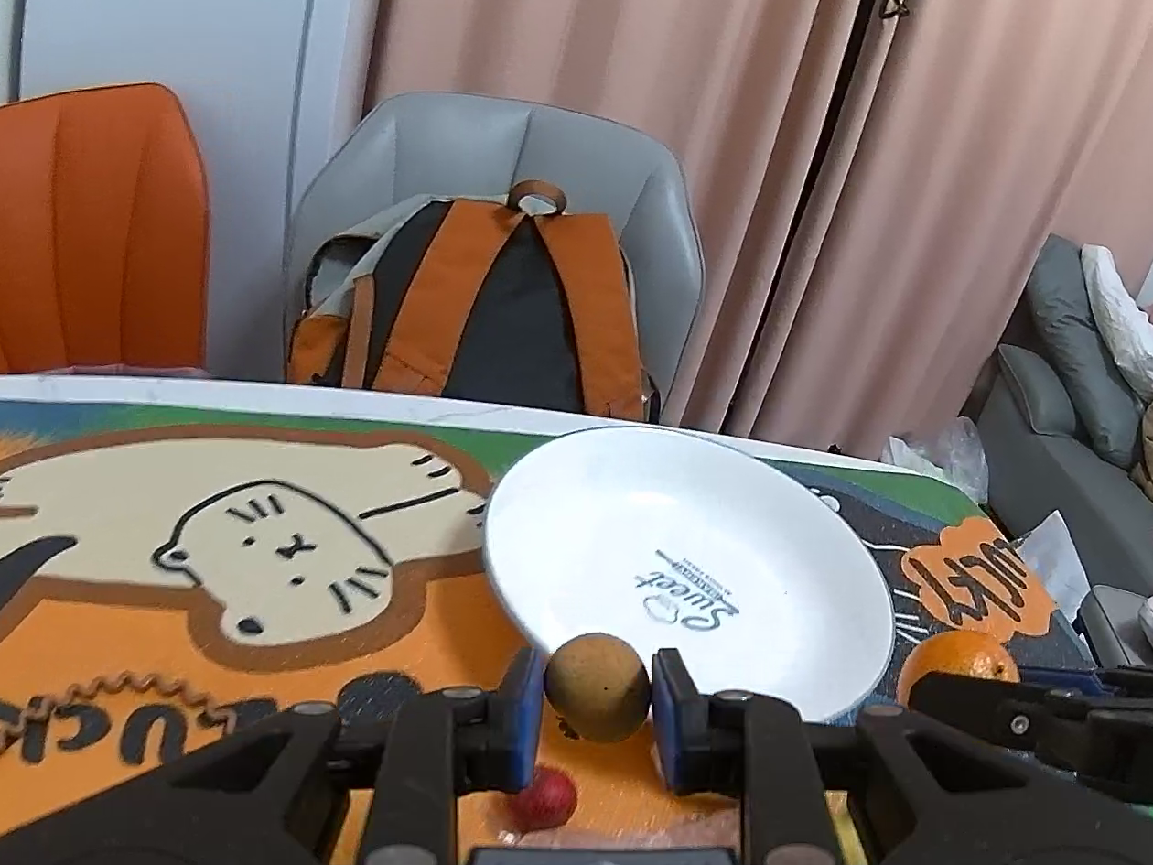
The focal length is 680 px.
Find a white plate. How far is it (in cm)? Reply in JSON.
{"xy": [609, 535], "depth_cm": 36.5}
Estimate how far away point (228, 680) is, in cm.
24.7
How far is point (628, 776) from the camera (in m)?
0.263
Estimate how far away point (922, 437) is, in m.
2.007
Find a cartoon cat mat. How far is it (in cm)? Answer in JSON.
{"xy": [196, 535], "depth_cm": 30.2}
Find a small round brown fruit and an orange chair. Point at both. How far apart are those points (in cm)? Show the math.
Small round brown fruit: pixel (595, 684), depth ≈ 12.7 cm
Orange chair: pixel (51, 232), depth ≈ 64.0 cm
Gap across the image ≈ 84.1 cm
Depth gap = 64.0 − 12.7 = 51.3 cm
Straight-line distance = √(gap across the image² + depth gap²) = √(84.1² + 51.3²) = 98.5 cm
